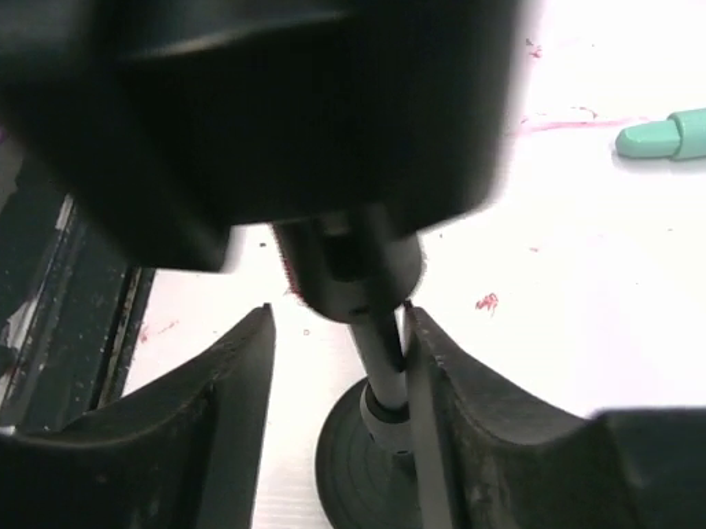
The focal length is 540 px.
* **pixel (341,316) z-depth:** 12.8 centimeters
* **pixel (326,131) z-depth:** 7.0 centimeters
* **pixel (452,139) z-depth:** 7.3 centimeters
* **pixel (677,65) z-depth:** 41.1 centimeters
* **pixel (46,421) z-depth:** 35.1 centimeters
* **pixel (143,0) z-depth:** 6.4 centimeters
